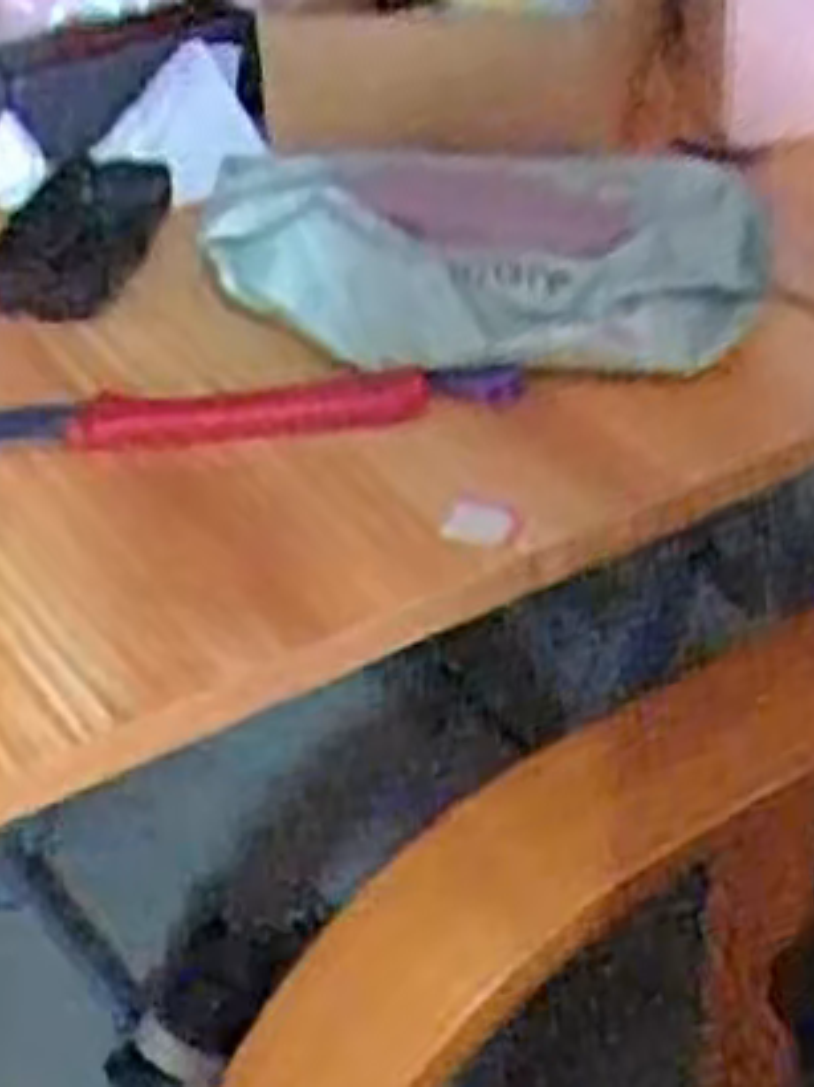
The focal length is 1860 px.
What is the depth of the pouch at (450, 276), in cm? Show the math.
Edge pixels: (201, 257), (772, 265)
Physical size ≈ 20.8 cm
Size in pixels = √((772 - 201)² + (265 - 257)²) = 571 px
Distance from the camera = focal length · physical size / size in pixels = 1860 · 20.8 / 571 = 67.8 cm
